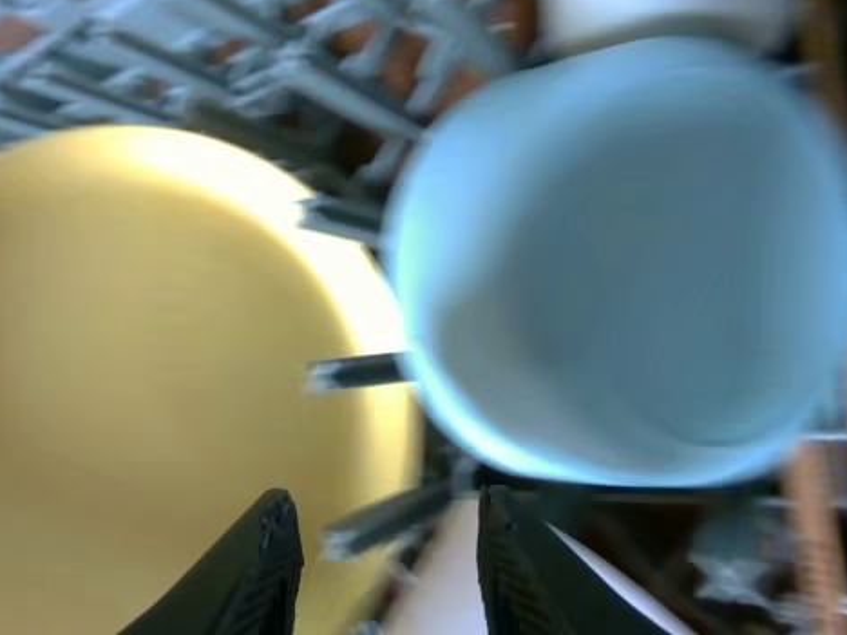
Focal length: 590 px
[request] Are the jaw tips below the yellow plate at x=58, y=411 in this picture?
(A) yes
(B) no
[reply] (A) yes
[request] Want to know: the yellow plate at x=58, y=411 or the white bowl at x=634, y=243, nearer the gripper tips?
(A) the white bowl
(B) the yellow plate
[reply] (A) the white bowl
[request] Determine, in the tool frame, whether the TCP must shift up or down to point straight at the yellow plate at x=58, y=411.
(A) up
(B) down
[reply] (B) down
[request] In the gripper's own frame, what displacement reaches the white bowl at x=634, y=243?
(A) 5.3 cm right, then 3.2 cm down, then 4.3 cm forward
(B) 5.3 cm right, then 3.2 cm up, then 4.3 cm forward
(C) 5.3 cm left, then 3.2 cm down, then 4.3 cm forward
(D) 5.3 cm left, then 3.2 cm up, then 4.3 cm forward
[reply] (B) 5.3 cm right, then 3.2 cm up, then 4.3 cm forward
